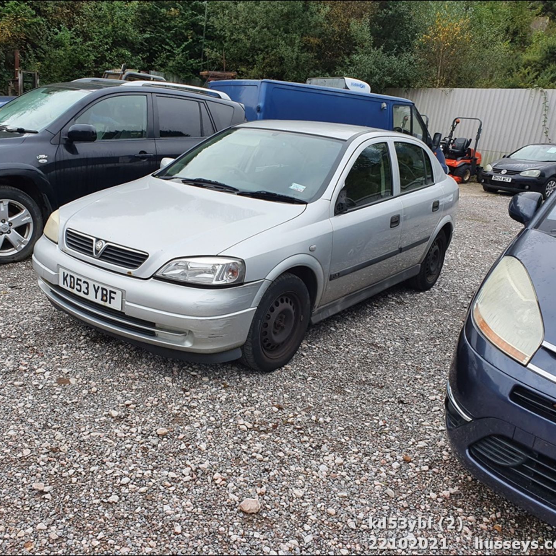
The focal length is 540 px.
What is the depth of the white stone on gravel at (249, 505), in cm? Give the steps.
Opposite edges: (238, 506), (261, 506)
Physical size ≈ 10.4 cm
Apparent size = 261 − 238 = 23 px
Distance = focal length × physical size ÷ apparent size = 540 × 10.4 ÷ 23 = 244.2 cm
